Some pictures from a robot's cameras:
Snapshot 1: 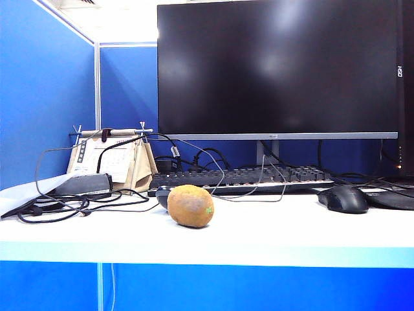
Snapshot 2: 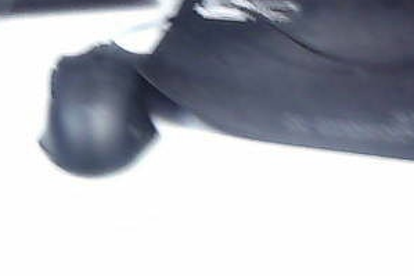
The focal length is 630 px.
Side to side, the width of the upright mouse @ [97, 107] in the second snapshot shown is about 5 centimetres.
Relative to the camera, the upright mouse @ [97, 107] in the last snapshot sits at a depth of 34 centimetres.
